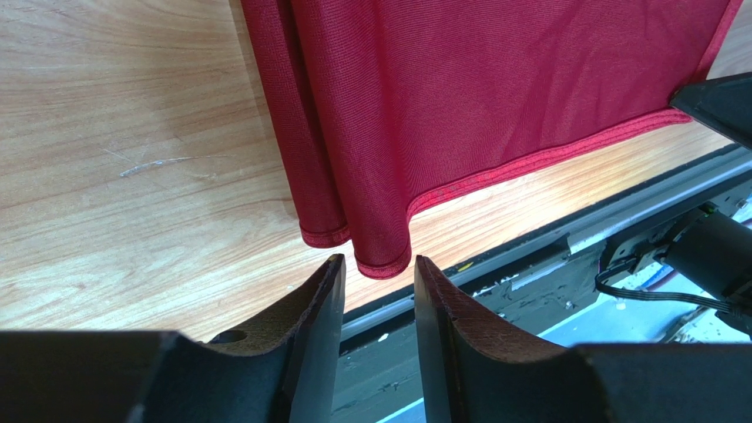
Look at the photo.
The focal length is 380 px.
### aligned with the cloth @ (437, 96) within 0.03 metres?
no

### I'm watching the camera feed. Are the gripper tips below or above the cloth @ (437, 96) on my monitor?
The gripper tips appear below the cloth @ (437, 96) in the shot.

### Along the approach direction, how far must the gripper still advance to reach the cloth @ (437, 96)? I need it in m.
The cloth @ (437, 96): 0.050 metres.

